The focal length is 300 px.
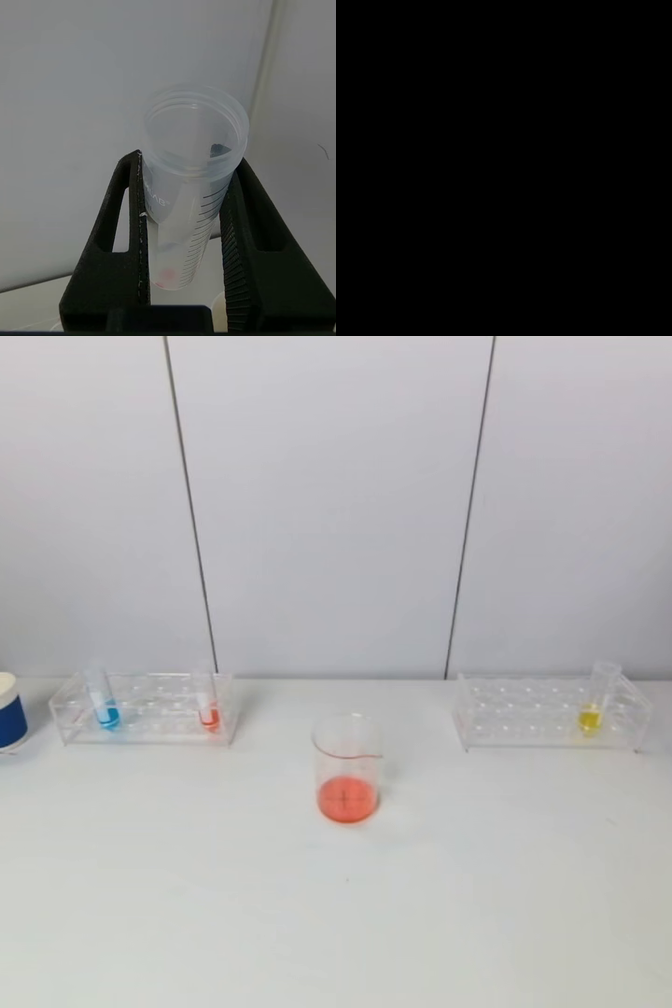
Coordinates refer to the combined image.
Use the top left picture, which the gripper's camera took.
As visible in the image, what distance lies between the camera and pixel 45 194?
0.37m

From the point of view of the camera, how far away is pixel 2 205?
357mm

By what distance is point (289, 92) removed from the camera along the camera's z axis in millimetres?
341

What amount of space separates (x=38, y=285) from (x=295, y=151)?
15.75 inches

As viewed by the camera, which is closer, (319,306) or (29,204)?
(319,306)

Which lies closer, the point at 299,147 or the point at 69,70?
the point at 69,70

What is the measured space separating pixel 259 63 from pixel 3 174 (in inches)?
12.67

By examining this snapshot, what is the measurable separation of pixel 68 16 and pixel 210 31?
14.3cm

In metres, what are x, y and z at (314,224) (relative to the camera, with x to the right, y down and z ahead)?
(0.165, 0.064, 0.348)

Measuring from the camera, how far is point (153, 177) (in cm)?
13.7

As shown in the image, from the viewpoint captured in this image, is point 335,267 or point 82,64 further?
point 335,267

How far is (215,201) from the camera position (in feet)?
0.47

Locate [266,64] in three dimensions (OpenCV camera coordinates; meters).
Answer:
(0.115, -0.121, 0.364)

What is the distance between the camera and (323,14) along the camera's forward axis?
0.923 ft

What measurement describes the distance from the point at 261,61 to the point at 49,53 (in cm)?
23.6

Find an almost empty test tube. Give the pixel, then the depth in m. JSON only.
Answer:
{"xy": [188, 195], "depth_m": 0.136}

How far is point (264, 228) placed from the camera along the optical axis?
12.7cm

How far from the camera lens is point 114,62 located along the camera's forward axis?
0.988ft
